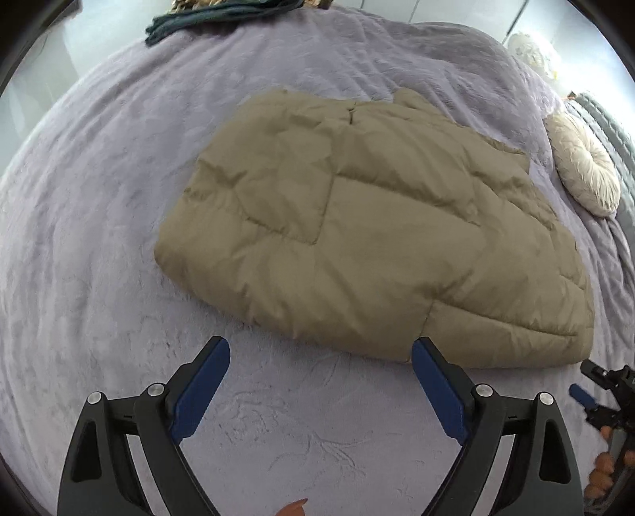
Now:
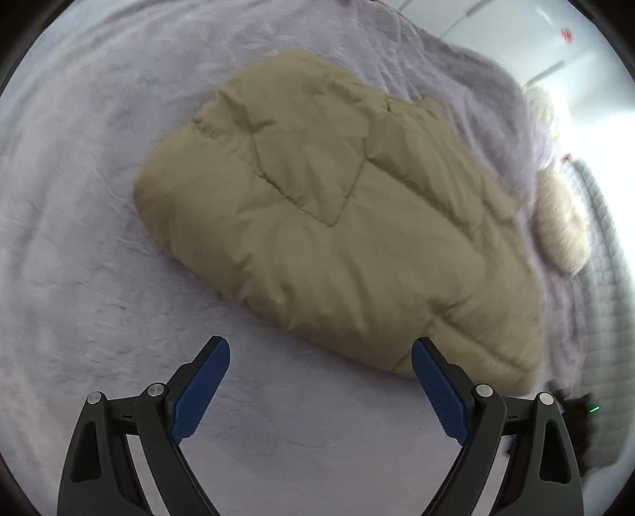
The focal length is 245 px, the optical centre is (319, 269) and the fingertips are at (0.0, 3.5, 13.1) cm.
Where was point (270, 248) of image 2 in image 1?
[264, 275]
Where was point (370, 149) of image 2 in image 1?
[335, 164]
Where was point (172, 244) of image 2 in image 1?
[193, 289]
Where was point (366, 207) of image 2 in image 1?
[340, 218]
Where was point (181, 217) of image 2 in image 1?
[191, 268]
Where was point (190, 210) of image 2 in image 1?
[196, 262]
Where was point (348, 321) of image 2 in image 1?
[342, 323]
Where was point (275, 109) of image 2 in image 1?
[246, 159]
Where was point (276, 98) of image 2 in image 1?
[244, 149]
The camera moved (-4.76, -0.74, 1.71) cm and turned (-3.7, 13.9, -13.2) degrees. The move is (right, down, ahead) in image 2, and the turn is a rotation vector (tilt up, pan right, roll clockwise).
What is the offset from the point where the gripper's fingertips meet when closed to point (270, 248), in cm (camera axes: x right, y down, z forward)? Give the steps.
In image 1: (264, 275)
Lens distortion: small
Without the rotation = (264, 275) rotated by (3.7, -13.9, 13.2) degrees = (199, 238)
Shift in x = 199 - 270 = -71 px
Pixels from centre = 199 - 319 = -120 px
Depth = (focal length · move right - pixels from centre · move ahead) / shift = (245 · (-4.76) - (-120) · 1.71) / (-71) = (-1166.2 - (-205.2)) / (-71) = -961 / (-71) = 13.5 cm
Right of the camera = (x - centre x) · depth / focal length = (270 - 319) · 13.5 / 245 = -2.7 cm
Down from the camera = (y - centre y) · depth / focal length = (248 - 269) · 13.5 / 245 = -1.2 cm
Offset = (right, down, depth) - fingertips = (-2.7, -1.2, 13.5) - (0.0, 3.5, 13.1) = (-2.7, -4.7, 0.4) cm
If I closed now, would that point be between the fingertips? no
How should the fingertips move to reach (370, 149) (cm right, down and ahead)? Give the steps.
In image 1: (335, 164)
Lens distortion: large, but it has little effect on this depth
Without the rotation = (335, 164) rotated by (3.7, -13.9, 13.2) degrees = (302, 144)
Shift in x = 302 - 370 = -68 px
Pixels from centre = 302 - 319 = -17 px
Depth = (focal length · move right - pixels from centre · move ahead) / shift = (245 · (-4.76) - (-17) · 1.71) / (-68) = (-1166.2 - (-29.07)) / (-68) = -1137.13 / (-68) = 16.7 cm
Right of the camera ≈ 3.9 cm
Down from the camera ≈ -9.1 cm
Offset = (right, down, depth) - fingertips = (3.9, -9.1, 16.7) - (0.0, 3.5, 13.1) = (3.9, -12.6, 3.6) cm
If I closed now, would that point be between the fingertips? no
